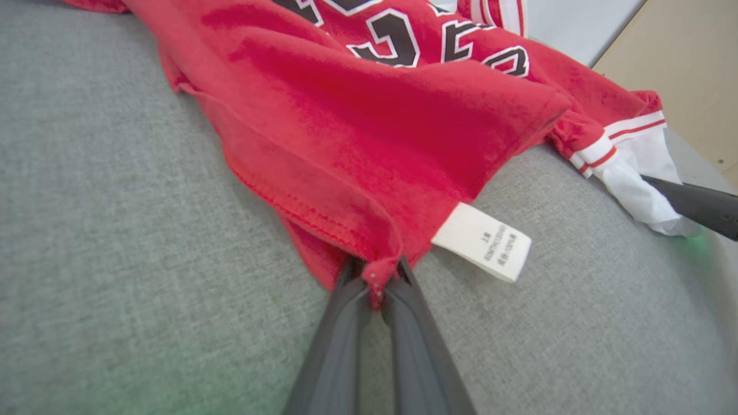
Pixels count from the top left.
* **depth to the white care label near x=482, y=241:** 10.1 cm
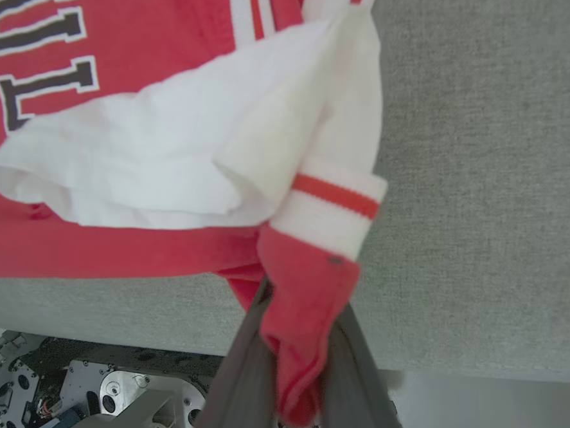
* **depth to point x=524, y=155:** 10.3 cm
